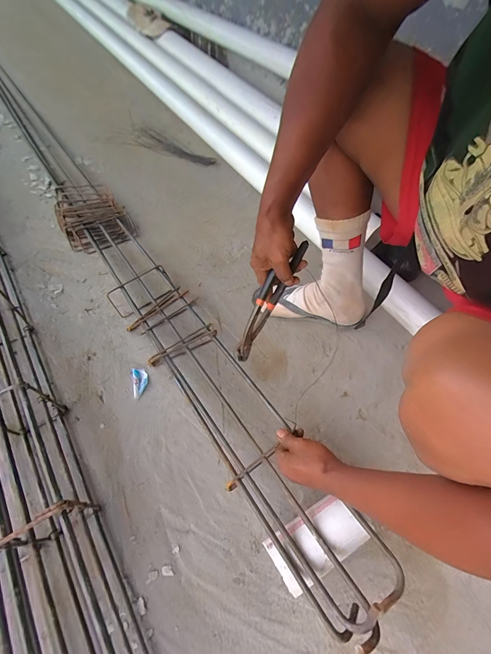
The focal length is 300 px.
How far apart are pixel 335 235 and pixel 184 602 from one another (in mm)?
638

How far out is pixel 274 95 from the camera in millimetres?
1249

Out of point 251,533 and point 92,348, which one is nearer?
point 251,533

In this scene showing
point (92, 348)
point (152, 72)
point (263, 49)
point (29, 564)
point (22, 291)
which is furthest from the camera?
point (152, 72)

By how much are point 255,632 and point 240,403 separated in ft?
1.09

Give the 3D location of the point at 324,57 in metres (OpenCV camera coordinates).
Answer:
(0.080, -0.273, 0.303)

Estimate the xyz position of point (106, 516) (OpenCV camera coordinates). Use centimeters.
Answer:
(-22.8, 31.1, 49.2)

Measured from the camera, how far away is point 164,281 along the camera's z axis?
2.372 ft

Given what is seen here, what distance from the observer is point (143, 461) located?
1.768 ft

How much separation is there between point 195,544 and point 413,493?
1.173 feet

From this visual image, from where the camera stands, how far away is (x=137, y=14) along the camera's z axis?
127.9cm

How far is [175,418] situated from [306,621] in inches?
14.30

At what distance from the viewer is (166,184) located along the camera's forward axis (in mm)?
943

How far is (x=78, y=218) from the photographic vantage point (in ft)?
2.71

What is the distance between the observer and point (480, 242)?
8.74 inches

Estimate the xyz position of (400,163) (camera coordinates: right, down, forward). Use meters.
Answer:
(0.222, -0.234, 0.431)

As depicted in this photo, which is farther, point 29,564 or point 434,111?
point 29,564

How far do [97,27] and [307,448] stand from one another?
151.0 cm

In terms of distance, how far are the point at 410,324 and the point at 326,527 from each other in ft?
1.48

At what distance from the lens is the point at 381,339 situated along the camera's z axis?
0.70 meters

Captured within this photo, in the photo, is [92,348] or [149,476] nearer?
[149,476]

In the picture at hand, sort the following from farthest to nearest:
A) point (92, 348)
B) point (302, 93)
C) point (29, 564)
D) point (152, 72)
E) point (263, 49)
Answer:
1. point (152, 72)
2. point (263, 49)
3. point (92, 348)
4. point (29, 564)
5. point (302, 93)

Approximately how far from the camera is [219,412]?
592 mm
